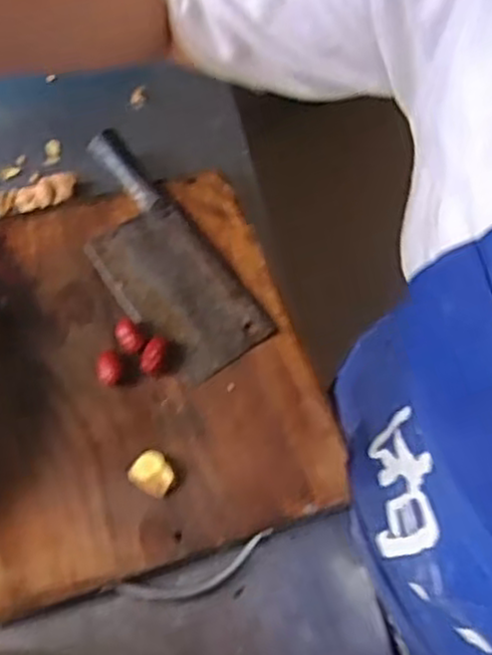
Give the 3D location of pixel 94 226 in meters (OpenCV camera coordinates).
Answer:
(-0.147, -0.098, 0.708)

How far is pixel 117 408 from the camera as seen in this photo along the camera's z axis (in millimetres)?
630

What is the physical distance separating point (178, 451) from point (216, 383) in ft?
0.22

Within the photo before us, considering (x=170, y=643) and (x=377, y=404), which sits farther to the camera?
(x=170, y=643)

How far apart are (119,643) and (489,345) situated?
401mm

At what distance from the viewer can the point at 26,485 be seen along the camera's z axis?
594 millimetres

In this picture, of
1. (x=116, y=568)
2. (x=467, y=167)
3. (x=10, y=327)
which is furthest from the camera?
(x=10, y=327)

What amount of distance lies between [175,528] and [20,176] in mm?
400

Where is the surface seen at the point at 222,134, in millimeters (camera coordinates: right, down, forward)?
(-26, -210, 804)

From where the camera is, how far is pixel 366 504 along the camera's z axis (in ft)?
1.74

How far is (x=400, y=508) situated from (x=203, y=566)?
0.19 metres

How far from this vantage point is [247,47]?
0.36 m

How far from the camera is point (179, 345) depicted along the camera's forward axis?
2.163ft

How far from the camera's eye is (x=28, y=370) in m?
0.64

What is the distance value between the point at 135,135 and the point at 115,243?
14.6 cm

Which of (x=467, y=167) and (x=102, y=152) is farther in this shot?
(x=102, y=152)

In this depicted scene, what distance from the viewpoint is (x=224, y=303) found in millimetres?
679

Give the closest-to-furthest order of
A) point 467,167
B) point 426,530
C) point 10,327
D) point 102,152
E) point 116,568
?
point 467,167 < point 426,530 < point 116,568 < point 10,327 < point 102,152

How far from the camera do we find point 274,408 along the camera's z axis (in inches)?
25.23

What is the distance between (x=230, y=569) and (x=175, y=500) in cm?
6.7

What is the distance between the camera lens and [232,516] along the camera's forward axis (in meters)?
0.60

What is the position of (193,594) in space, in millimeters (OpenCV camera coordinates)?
(-41, 202, 588)
